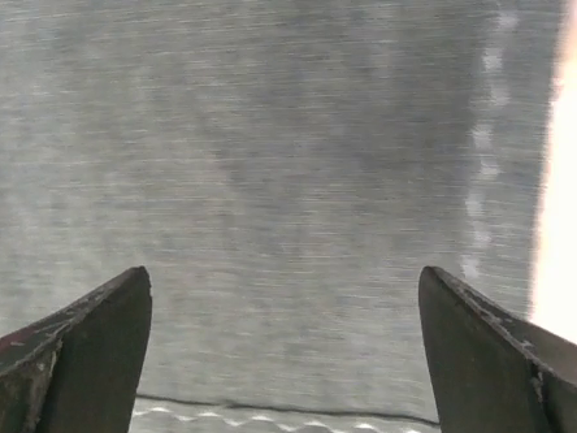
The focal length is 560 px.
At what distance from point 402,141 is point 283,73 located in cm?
4.5

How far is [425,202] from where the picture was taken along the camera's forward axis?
0.189 m

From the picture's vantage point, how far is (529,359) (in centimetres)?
8.5

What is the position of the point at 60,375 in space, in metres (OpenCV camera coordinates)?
(-0.036, 0.025, 0.091)

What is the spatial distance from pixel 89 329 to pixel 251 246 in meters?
0.109

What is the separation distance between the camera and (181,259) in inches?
8.54

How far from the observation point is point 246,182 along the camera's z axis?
7.89 inches

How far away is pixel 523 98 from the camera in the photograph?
0.171m

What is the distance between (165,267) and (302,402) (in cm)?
7.7

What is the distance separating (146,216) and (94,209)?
0.022 meters

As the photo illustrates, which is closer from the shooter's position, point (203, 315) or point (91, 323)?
point (91, 323)

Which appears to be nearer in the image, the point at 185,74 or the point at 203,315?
the point at 185,74

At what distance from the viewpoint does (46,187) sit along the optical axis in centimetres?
21.9

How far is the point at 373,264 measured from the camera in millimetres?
201

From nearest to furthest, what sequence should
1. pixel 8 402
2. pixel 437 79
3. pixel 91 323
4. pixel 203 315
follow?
pixel 8 402
pixel 91 323
pixel 437 79
pixel 203 315

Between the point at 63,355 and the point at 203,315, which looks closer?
the point at 63,355

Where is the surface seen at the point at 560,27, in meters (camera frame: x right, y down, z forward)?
(0.081, -0.056, 0.162)

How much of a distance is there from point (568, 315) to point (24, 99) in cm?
21.0

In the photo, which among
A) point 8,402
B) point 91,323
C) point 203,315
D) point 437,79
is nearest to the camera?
point 8,402

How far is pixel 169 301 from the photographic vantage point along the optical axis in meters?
0.225

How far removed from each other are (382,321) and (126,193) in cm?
10.7

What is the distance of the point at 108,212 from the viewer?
217 mm

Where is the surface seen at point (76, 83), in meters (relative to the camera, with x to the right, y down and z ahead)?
(-0.076, -0.048, 0.201)
